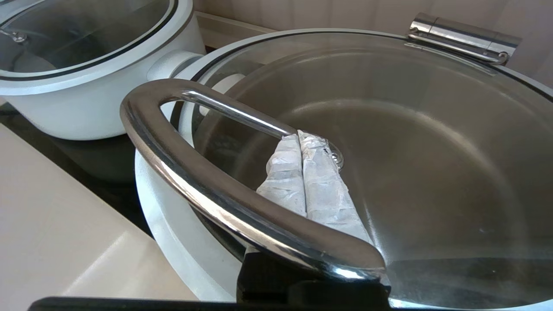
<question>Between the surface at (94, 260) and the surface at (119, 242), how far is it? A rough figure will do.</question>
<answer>Roughly 3 centimeters</answer>
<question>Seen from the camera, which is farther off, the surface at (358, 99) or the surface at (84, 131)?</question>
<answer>The surface at (84, 131)</answer>
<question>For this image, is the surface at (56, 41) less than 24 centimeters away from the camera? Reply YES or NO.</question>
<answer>NO</answer>
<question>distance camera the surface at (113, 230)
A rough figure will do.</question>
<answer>Roughly 33 centimeters</answer>
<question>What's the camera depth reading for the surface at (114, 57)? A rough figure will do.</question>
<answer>Roughly 35 centimeters</answer>
